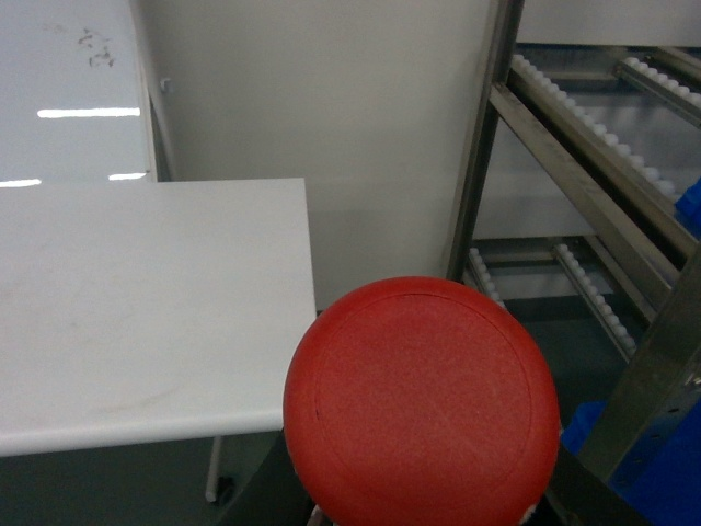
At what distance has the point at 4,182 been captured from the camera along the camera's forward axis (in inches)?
28.95

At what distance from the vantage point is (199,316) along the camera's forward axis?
1.601 ft

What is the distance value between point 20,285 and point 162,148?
34.8 centimetres

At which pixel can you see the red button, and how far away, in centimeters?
(422, 407), 6.0 centimeters

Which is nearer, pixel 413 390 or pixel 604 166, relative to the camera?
pixel 413 390

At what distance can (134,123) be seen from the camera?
0.74 metres

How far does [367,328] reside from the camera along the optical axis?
0.06m

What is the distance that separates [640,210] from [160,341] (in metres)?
0.62

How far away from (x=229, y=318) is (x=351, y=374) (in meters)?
0.45

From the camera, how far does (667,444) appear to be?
0.58 metres

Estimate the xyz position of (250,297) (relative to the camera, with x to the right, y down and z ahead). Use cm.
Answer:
(-12.9, 2.6, 51.7)

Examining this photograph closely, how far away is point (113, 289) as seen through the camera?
515 mm

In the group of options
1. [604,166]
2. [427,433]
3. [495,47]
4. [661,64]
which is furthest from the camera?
[661,64]

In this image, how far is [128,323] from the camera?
0.47m

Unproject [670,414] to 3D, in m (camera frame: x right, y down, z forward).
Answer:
(0.361, 0.162, 0.507)

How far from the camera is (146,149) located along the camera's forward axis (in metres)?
0.75

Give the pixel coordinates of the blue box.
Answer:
(659, 482)

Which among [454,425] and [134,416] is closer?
[454,425]

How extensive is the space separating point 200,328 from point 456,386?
452 millimetres
